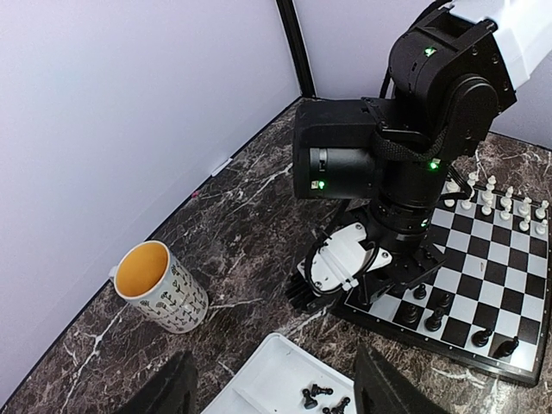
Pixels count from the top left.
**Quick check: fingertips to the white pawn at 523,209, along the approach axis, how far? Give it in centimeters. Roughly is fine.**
Around 24 centimeters.

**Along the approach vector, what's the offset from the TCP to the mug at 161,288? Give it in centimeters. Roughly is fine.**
Around 19 centimeters.

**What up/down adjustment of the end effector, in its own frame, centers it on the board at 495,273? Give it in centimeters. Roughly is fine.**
11 centimeters down.

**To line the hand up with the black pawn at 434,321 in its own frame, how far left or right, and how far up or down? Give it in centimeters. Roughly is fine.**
18 centimeters right, then 14 centimeters down.

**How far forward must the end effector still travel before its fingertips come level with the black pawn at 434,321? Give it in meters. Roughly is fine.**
Around 0.14 meters.

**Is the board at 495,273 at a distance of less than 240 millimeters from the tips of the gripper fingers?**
Nope.

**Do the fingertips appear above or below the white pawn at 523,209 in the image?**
Below.

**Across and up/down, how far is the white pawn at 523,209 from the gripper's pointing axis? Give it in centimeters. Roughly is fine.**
38 centimeters right, then 5 centimeters down.

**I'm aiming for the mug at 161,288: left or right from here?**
Left.

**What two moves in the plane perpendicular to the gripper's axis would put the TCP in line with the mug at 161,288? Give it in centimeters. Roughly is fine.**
13 centimeters left, then 13 centimeters down.

